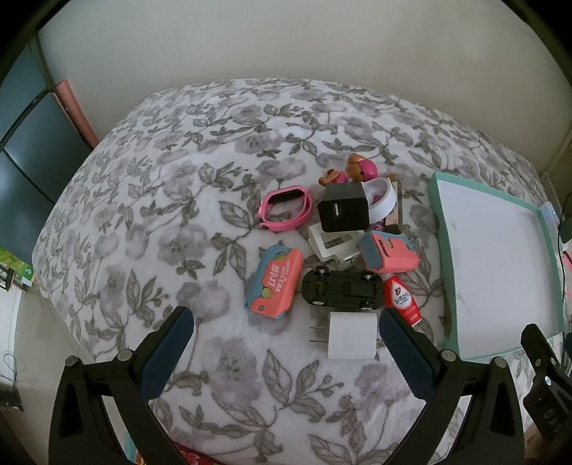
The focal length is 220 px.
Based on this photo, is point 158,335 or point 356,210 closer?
point 158,335

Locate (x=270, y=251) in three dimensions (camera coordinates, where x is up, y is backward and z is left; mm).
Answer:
(-6, -220, 15)

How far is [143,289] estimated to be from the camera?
0.231 metres

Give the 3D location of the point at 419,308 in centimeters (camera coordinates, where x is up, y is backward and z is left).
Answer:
(-6.6, -19.5, -14.2)

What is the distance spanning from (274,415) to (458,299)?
0.232 m

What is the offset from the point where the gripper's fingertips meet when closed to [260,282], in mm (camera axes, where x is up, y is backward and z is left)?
(0, -75, 23)

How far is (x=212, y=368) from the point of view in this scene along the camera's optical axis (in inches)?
7.35

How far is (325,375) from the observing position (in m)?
0.178

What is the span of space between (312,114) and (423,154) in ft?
0.675

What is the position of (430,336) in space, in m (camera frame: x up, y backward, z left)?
(-0.095, -0.179, -0.153)

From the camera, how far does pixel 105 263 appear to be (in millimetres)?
254

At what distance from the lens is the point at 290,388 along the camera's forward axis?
174 millimetres

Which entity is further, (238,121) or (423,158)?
(238,121)

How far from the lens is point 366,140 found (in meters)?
0.305

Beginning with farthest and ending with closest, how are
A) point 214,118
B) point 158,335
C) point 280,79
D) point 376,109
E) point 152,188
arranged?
point 280,79 → point 214,118 → point 376,109 → point 152,188 → point 158,335

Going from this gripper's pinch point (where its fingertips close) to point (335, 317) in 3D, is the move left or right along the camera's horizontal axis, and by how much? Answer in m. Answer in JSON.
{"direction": "right", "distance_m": 0.044}

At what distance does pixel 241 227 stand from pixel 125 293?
18.2 cm

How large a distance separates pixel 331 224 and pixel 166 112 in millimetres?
552

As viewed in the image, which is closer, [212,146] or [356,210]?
[356,210]

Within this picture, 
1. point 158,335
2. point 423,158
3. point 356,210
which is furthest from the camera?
point 423,158

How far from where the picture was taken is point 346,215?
182 mm

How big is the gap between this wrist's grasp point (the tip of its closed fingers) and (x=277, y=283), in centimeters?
7.0

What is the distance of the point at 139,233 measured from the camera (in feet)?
0.882

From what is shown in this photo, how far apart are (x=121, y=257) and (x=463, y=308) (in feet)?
1.478

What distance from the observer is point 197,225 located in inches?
10.37

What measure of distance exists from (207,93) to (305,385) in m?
0.649

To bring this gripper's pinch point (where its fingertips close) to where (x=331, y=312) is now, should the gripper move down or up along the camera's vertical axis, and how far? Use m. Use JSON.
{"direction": "down", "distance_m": 0.023}
